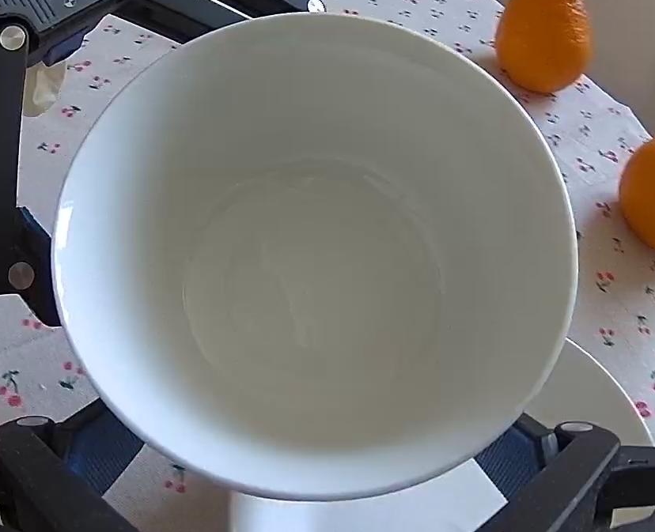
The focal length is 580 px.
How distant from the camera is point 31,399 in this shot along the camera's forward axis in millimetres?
238

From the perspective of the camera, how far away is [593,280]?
342 mm

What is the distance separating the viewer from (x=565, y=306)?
0.341ft

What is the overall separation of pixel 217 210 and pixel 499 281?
0.225 feet

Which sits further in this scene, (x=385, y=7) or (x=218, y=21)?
(x=385, y=7)

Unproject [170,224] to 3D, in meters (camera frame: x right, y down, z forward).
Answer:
(-0.036, -0.009, 0.133)

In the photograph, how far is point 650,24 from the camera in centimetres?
91.2

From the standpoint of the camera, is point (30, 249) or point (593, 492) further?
point (30, 249)

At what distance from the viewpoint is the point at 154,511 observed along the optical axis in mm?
222

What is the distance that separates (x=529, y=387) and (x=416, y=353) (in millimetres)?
37

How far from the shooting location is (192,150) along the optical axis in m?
0.13

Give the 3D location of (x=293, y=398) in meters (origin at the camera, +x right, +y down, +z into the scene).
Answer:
(-0.008, 0.030, 0.133)

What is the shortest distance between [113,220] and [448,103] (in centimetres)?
7.8

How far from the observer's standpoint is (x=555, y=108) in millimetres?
445

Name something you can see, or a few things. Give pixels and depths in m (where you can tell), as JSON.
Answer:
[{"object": "white plate", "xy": [588, 409]}, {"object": "top bowl", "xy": [318, 257], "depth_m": 0.145}]

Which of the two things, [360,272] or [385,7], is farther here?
[385,7]

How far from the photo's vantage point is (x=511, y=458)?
0.10 metres
